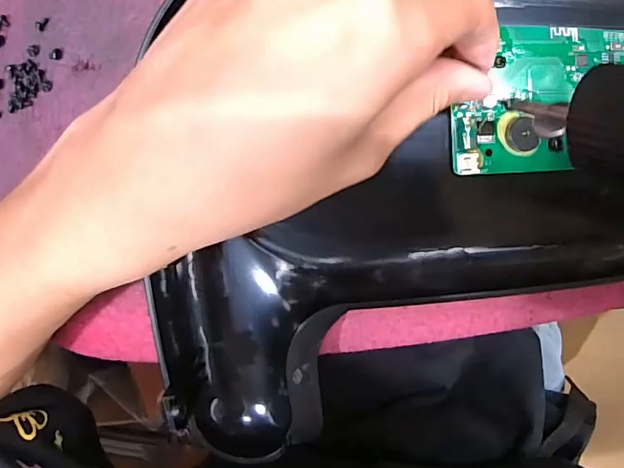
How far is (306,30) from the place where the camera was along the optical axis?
110 mm

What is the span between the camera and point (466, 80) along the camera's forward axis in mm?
163

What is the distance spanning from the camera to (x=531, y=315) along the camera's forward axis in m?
0.219

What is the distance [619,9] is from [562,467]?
0.306 m

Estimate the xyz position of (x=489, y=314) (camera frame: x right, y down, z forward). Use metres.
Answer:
(0.077, 0.037, 0.219)

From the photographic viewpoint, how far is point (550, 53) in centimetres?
18.7

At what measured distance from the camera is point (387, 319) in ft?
0.728

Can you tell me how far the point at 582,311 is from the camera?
21.8 centimetres

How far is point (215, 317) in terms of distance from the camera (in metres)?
0.214

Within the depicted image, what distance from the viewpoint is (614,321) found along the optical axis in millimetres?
506

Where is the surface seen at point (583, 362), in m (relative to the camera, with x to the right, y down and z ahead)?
(0.309, 0.159, 0.540)

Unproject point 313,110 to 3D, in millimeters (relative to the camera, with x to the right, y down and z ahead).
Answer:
(0, -28, 118)

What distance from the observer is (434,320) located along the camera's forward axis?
220 millimetres
